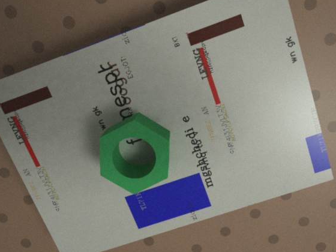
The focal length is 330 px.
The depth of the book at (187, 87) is 7.6 inches.
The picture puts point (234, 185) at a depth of 8.1 inches.
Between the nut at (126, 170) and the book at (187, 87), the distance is 2.4 inches.
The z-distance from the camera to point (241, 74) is 7.5 inches.
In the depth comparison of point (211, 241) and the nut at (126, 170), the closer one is the nut at (126, 170).
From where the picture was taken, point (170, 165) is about 8.1 inches away.
